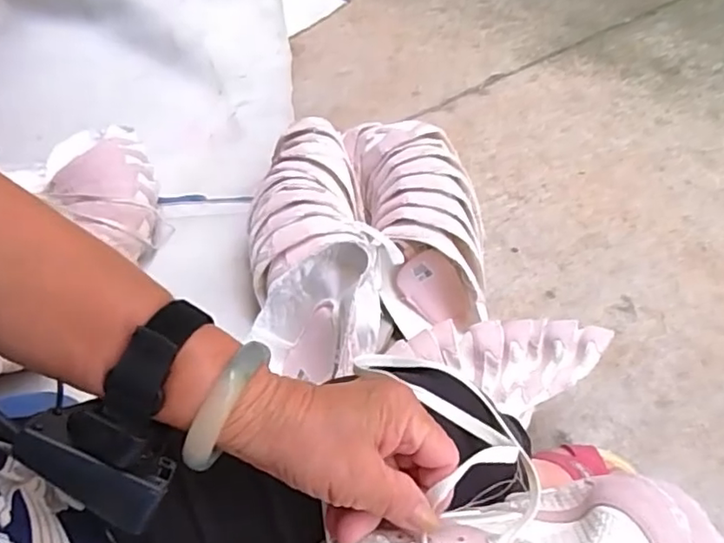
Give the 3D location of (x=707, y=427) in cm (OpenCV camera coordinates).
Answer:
(46.1, 20.8, 79.0)

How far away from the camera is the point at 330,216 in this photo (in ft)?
2.648

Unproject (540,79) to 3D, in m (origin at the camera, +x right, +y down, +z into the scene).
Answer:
(0.369, -0.398, 1.222)

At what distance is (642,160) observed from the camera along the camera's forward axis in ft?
3.526

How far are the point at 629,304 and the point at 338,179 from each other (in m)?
0.482

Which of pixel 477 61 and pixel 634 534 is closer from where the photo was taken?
pixel 634 534

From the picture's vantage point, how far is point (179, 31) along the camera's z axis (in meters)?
1.242

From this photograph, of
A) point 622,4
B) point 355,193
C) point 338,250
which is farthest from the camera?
point 622,4

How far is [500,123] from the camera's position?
3.745 ft

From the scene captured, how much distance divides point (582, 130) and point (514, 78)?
0.642 ft

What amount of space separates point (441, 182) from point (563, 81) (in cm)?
53.1

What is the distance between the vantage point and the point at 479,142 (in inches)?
43.71

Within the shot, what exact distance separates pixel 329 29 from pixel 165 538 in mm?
1236

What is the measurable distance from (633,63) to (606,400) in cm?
77.6

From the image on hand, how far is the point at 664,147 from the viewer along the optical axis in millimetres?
1097

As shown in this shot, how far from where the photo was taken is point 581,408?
801 mm

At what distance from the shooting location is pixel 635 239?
3.183 ft

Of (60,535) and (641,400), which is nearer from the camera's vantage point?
(60,535)

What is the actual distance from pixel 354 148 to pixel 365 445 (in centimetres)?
73.7

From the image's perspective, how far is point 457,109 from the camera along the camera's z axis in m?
1.164

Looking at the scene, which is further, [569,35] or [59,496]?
[569,35]

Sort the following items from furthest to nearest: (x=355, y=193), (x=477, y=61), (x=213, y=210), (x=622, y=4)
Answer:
(x=622, y=4)
(x=477, y=61)
(x=213, y=210)
(x=355, y=193)

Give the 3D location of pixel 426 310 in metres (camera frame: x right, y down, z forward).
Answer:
(0.094, 0.057, 0.858)
